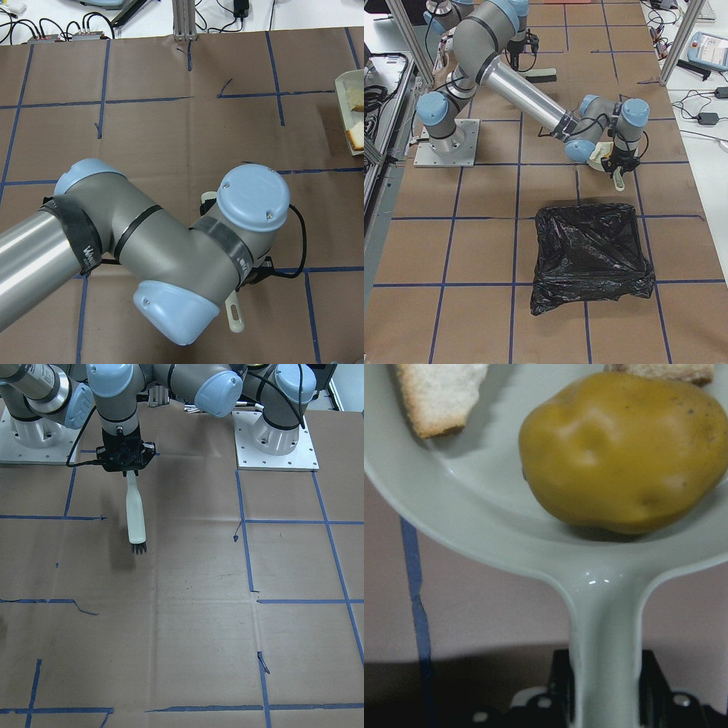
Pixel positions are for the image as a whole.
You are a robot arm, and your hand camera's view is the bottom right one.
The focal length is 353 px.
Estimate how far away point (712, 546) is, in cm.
14.6
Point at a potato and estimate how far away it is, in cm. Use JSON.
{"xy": [625, 450], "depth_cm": 13.1}
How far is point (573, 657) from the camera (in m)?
0.14
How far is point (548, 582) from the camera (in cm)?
14.2
